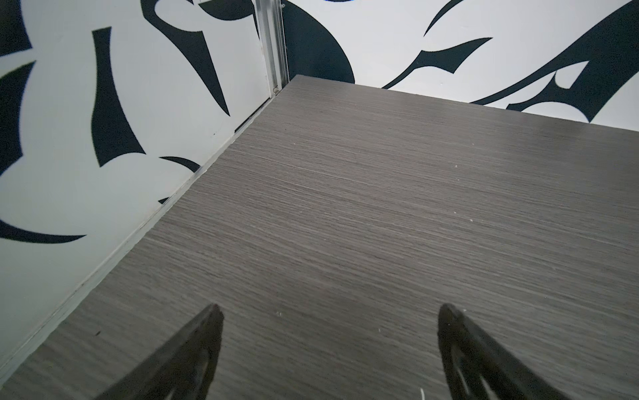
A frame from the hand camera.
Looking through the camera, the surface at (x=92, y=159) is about 21.2 cm away.
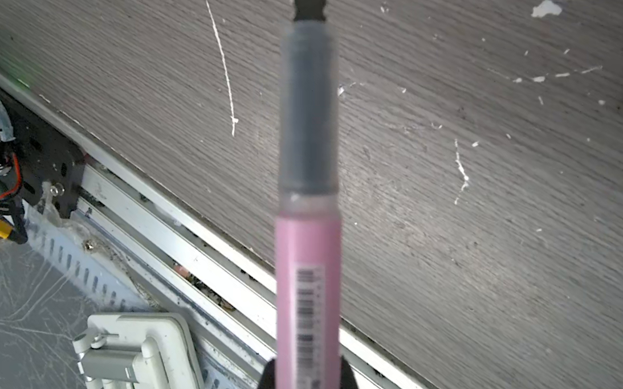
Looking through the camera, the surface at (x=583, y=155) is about 17.6 cm away.
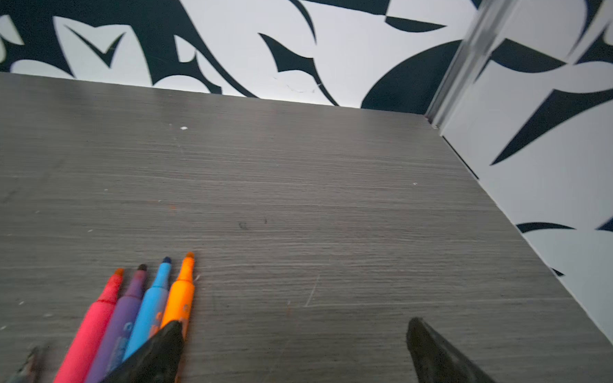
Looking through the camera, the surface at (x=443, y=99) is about 45.5 cm away.
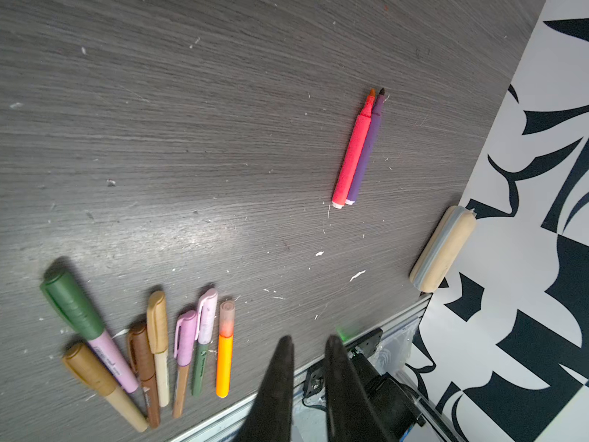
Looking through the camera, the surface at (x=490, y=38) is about 33.2 cm away.
